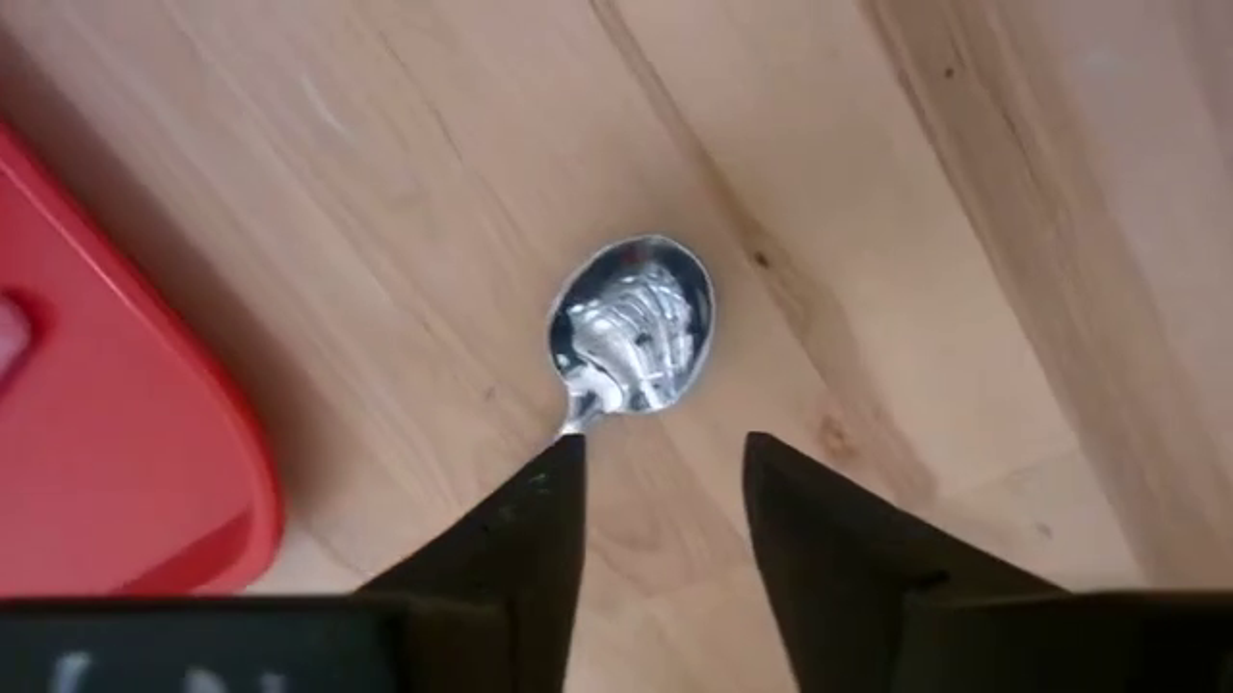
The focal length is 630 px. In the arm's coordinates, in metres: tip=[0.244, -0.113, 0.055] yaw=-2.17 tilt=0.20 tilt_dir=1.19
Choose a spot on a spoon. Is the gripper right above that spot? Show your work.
Spoon: at (630, 330)
Where the gripper would land: (708, 333)
Error right in the picture: about -0.020 m
Error up in the picture: about 0.001 m
Picture right, in the arm's axes = (cos(yaw), sin(yaw)) = (cos(-2.17), sin(-2.17)) = (-0.564, -0.826)
Picture up, in the arm's axes = (-sin(yaw), cos(yaw)) = (0.826, -0.564)
Move = error right * picture right + error up * picture up = -0.020 * (-0.564, -0.826) + 0.001 * (0.826, -0.564) = (0.012, 0.016) m
Target = tip + move = (0.244, -0.113) + (0.012, 0.016) = (0.256, -0.097) m
Length of the move = sqrt(0.012^2 + 0.016^2) = 0.02000 m
Lined up (within 0.02 m)? 0.02000 >= 0.02, so no
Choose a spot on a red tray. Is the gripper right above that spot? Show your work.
Red tray: at (139, 499)
Where the gripper would land: (708, 333)
Error right in the picture: about -0.231 m
Error up in the picture: about -0.095 m
Picture right, in the arm's axes = (cos(yaw), sin(yaw)) = (cos(-2.17), sin(-2.17)) = (-0.564, -0.826)
Picture up, in the arm's axes = (-sin(yaw), cos(yaw)) = (0.826, -0.564)
Move = error right * picture right + error up * picture up = -0.231 * (-0.564, -0.826) + (-0.095) * (0.826, -0.564) = (0.052, 0.244) m
Target = tip + move = (0.244, -0.113) + (0.052, 0.244) = (0.296, 0.131) m
Length of the move = sqrt(0.052^2 + 0.244^2) = 0.249 m
Lined up (within 0.02 m)? 0.249 >= 0.02, so no
